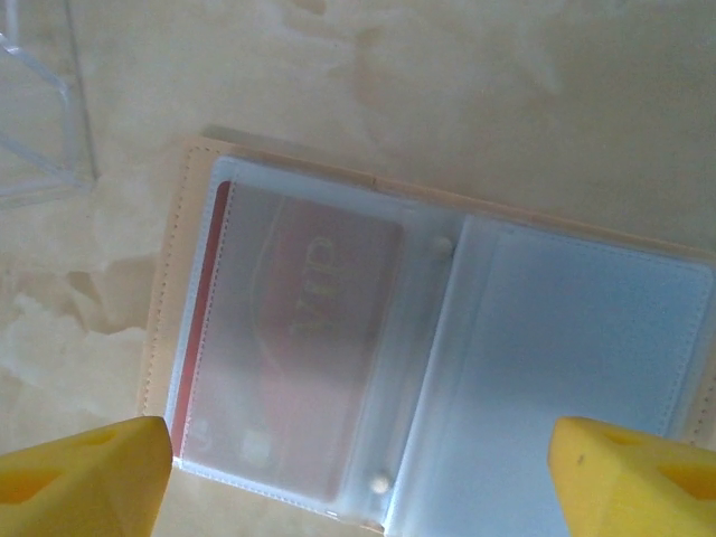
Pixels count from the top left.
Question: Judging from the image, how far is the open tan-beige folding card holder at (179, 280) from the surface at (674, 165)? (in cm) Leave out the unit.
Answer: 14.6

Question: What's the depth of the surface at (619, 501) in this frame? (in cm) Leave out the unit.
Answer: 7.0

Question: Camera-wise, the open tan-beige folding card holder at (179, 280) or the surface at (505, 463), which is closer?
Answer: surface at (505, 463)

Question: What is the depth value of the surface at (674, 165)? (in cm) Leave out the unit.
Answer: 11.5

